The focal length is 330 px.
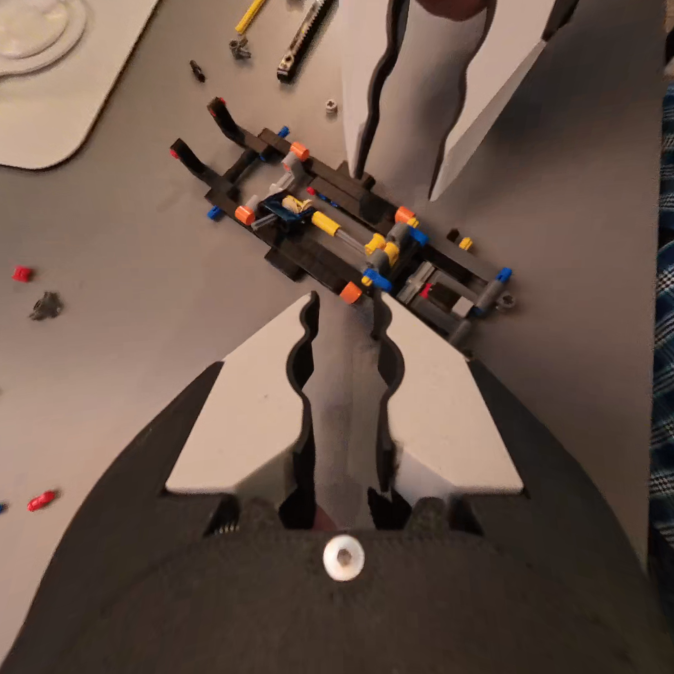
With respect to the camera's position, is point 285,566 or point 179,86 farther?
point 179,86

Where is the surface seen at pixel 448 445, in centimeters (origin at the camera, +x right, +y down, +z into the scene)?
(2.4, 2.3, 7.0)

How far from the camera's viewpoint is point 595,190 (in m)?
0.173

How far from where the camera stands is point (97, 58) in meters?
0.241

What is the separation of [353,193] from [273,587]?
176 mm

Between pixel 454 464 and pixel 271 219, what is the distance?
155mm

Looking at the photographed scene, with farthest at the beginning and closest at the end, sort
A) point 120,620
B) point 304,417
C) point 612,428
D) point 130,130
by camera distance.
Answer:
point 130,130
point 612,428
point 304,417
point 120,620

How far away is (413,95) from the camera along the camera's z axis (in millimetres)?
203

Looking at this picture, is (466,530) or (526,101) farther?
(526,101)

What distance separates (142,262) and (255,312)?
7.9 cm

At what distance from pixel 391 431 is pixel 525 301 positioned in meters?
0.129

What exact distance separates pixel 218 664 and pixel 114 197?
0.249 meters

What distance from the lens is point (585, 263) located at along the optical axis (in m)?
0.164

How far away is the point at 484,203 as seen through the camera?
7.06 inches

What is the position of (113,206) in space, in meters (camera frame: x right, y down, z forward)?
(-0.141, -0.083, 0.211)

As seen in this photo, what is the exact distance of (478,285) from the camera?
164 mm

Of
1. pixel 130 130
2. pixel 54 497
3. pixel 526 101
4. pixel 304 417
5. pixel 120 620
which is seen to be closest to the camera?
pixel 120 620

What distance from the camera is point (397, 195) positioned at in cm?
18.8

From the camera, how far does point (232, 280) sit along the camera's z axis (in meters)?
0.188

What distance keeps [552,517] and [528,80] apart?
24.7 centimetres

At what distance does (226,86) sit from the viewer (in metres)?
0.224

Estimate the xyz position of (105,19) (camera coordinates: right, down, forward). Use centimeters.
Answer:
(-17.6, -24.2, 25.1)

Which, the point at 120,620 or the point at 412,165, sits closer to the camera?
the point at 120,620
